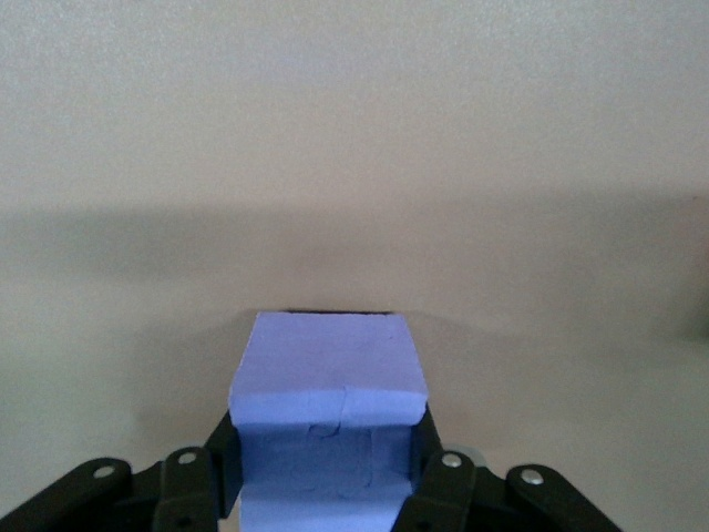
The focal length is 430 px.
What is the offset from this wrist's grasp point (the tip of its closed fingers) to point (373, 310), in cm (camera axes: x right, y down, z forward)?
(1.7, -4.4, 2.8)

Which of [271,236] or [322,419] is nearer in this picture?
[322,419]

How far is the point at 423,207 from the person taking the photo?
0.17m

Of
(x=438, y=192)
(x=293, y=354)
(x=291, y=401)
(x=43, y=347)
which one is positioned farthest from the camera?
(x=43, y=347)

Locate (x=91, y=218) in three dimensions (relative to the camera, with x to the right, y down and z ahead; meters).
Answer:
(-0.112, -0.022, 0.179)

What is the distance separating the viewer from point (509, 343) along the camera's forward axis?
7.75 inches

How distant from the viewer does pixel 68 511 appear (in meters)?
0.09

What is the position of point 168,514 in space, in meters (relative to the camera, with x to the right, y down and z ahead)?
(-0.038, 0.050, 0.086)

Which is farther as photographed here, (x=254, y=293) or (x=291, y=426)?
(x=254, y=293)

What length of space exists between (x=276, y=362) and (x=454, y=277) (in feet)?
0.28

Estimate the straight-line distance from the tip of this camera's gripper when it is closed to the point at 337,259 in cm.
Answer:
7.0

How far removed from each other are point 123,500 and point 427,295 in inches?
5.13

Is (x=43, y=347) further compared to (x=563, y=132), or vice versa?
(x=43, y=347)

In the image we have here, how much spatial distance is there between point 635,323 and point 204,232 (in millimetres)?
194

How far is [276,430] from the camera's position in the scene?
132mm

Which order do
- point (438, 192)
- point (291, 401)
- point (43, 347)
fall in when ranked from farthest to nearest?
point (43, 347) > point (438, 192) > point (291, 401)

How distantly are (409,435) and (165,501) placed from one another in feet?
0.24

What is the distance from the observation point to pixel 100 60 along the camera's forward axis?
158 mm

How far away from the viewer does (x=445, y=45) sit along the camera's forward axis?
0.15 meters

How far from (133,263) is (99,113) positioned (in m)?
0.06

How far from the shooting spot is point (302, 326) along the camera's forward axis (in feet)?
0.57

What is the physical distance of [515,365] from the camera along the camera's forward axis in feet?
0.66

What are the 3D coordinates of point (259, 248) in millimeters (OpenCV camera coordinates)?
(-42, -9, 182)

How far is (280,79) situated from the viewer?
0.521 ft

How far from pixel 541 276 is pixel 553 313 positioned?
0.063ft

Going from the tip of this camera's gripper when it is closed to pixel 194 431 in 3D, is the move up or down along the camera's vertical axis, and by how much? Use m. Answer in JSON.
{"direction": "down", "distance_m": 0.020}

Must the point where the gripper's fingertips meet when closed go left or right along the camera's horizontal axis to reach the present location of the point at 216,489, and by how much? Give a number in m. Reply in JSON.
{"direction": "left", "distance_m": 0.027}
